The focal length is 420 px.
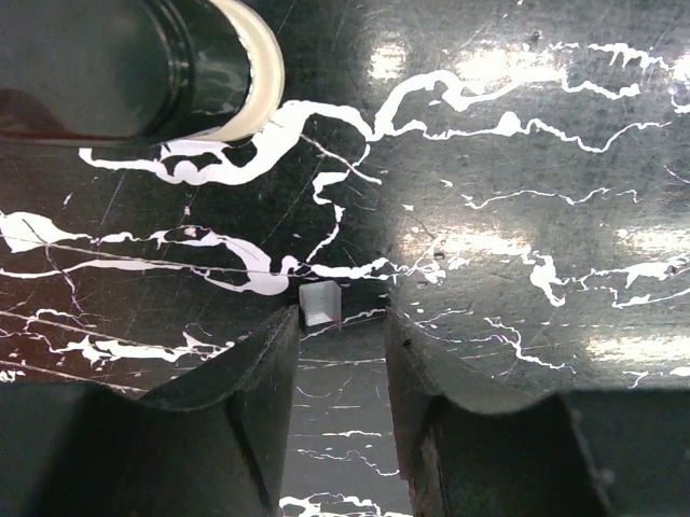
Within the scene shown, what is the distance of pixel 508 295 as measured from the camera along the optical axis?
6.08 inches

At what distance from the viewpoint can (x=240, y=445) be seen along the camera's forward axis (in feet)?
0.226

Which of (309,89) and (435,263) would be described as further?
(435,263)

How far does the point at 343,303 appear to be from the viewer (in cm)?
15.1

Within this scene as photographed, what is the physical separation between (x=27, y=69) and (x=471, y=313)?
0.142 metres

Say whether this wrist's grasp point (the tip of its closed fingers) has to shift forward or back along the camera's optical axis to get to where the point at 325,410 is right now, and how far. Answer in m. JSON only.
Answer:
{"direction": "forward", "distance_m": 0.022}

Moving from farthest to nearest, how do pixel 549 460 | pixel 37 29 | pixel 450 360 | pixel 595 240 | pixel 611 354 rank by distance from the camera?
1. pixel 611 354
2. pixel 595 240
3. pixel 450 360
4. pixel 37 29
5. pixel 549 460

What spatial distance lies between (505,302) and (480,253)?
2.3 centimetres

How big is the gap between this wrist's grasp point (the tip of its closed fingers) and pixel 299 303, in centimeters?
1.6

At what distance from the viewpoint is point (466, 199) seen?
138 mm

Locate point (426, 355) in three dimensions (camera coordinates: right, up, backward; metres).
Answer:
(0.019, -0.022, -0.098)

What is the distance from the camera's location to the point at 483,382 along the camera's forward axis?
0.269 feet

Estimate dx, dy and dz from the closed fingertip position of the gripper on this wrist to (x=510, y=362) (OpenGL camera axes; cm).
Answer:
(6.7, -2.1, -1.8)

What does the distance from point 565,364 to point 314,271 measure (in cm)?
11.0

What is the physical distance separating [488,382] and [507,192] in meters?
0.077

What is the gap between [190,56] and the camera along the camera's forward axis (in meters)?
0.066

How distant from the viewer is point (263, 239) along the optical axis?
0.459 ft

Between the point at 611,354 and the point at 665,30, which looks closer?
the point at 665,30

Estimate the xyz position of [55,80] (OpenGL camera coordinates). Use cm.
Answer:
(-4.5, 2.8, -6.4)

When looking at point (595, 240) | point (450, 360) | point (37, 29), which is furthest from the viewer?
point (595, 240)

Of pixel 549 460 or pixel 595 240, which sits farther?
pixel 595 240

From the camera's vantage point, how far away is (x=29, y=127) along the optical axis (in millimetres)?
68

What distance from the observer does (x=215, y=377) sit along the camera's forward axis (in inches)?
3.27

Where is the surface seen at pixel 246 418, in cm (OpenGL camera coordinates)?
(-1.7, -2.7, -7.1)

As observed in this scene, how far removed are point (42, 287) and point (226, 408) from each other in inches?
4.63

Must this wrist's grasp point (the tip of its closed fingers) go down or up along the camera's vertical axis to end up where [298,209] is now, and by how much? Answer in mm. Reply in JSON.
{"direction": "up", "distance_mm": 36}

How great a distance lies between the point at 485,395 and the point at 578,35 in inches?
4.32
